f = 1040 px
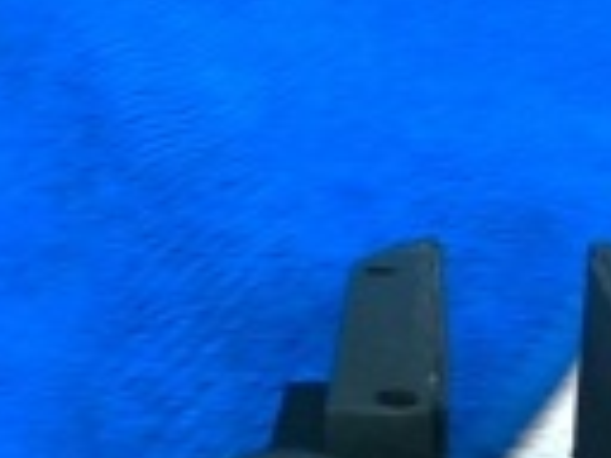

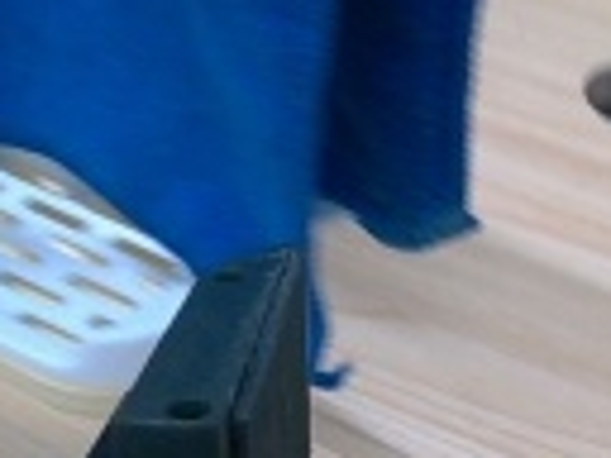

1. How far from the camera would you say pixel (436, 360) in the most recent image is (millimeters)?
273
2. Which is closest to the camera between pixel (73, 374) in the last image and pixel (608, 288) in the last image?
pixel (73, 374) in the last image
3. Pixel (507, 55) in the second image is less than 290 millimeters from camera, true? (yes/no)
no
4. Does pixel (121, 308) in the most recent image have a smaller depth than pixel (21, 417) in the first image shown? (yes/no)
no
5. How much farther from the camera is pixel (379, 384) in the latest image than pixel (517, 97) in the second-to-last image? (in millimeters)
113
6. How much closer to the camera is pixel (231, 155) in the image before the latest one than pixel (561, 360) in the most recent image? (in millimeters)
122
